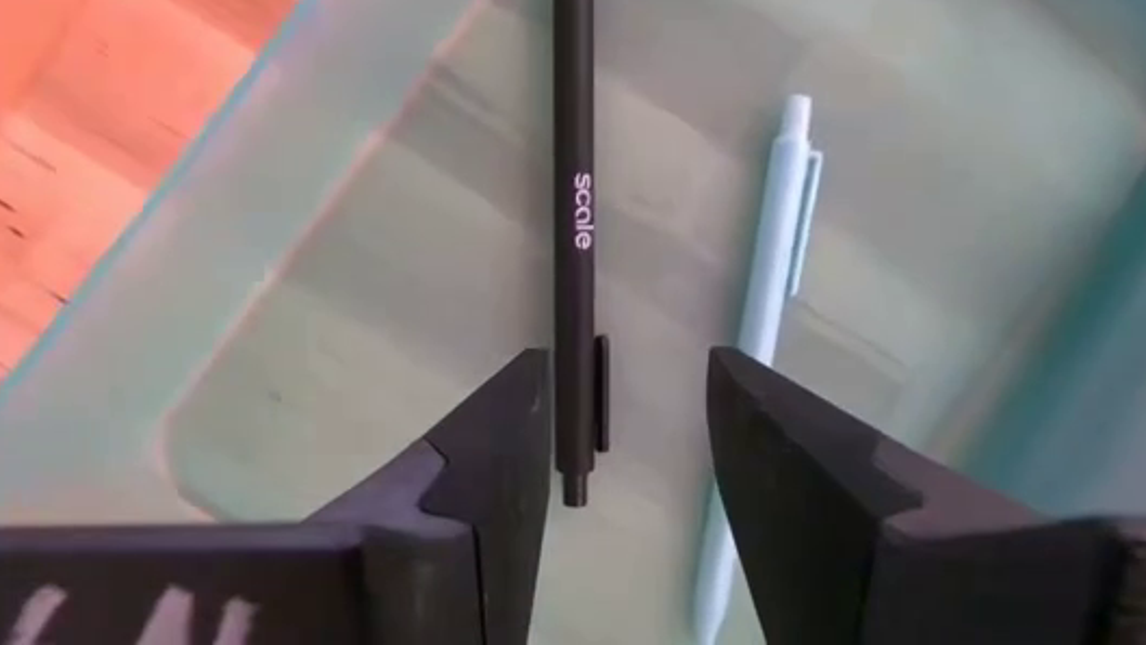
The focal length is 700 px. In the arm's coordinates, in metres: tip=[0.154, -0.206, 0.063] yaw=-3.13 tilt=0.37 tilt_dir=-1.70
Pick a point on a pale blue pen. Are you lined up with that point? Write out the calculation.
Pale blue pen: pixel (765, 299)
Spot straight below the gripper: (597, 332)
Error right in the picture ≈ 0.043 m
Error up in the picture ≈ 0.009 m
Picture right, in the arm's axes = (cos(yaw), sin(yaw)) = (cos(-3.13), sin(-3.13)) = (-1.000, -0.012)
Picture up, in the arm's axes = (-sin(yaw), cos(yaw)) = (0.012, -1.000)
Move = error right × picture right + error up × picture up = 0.043 × (-1.000, -0.012) + 0.009 × (0.012, -1.000) = (-0.043, -0.010) m
New position = tip + move = (0.154, -0.206) + (-0.043, -0.010) = (0.111, -0.216) m
Distance to move = √((-0.043)² + (-0.010)²) = 0.044 m
Lined up (within 0.02 m)? 0.044 ≥ 0.02, so no
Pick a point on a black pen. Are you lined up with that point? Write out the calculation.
Black pen: pixel (575, 191)
Spot straight below the gripper: (597, 332)
Error right in the picture ≈ -0.007 m
Error up in the picture ≈ 0.035 m
Picture right, in the arm's axes = (cos(yaw), sin(yaw)) = (cos(-3.13), sin(-3.13)) = (-1.000, -0.012)
Picture up, in the arm's axes = (-sin(yaw), cos(yaw)) = (0.012, -1.000)
Move = error right × picture right + error up × picture up = -0.007 × (-1.000, -0.012) + 0.035 × (0.012, -1.000) = (0.007, -0.035) m
New position = tip + move = (0.154, -0.206) + (0.007, -0.035) = (0.161, -0.241) m
Distance to move = √(0.007² + (-0.035)²) = 0.036 m
Lined up (within 0.02 m)? 0.036 ≥ 0.02, so no
